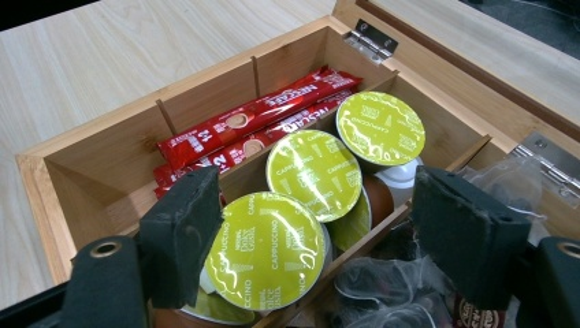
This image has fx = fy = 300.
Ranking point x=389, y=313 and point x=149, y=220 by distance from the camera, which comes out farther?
point x=389, y=313

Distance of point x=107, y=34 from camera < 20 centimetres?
nope

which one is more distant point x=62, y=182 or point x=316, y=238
point x=62, y=182

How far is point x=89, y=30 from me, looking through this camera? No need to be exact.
35 centimetres

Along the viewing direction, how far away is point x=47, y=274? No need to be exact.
20 centimetres

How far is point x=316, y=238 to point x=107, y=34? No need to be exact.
36 centimetres

